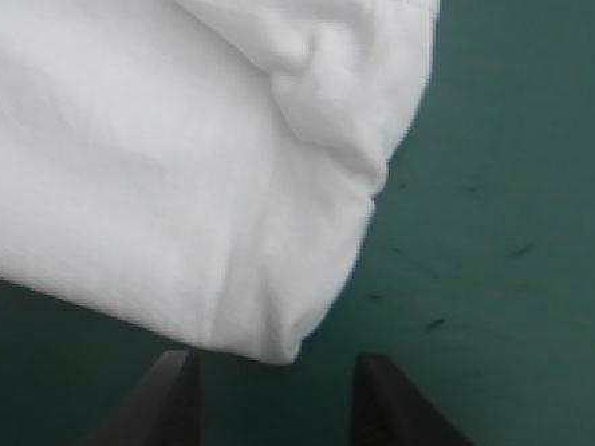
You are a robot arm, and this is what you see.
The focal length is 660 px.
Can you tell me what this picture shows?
A piece of white fabric lies on a dark green surface, with two dark gripper fingertips blurred at the bottom edge.
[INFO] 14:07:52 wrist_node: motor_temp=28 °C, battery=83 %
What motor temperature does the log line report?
28 °C
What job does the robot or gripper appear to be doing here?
Handling or folding cloth
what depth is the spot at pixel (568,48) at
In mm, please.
approximately 197 mm
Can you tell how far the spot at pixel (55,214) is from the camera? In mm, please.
approximately 188 mm
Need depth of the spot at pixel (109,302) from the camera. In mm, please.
approximately 188 mm
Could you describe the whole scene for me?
A white cloth with a folded, wrinkled edge covers the upper left of the view, resting on a dark green surface. A few small dark marks show on the green area to the right. Two dark, out-of-focus gripper fingers poke in from the bottom.
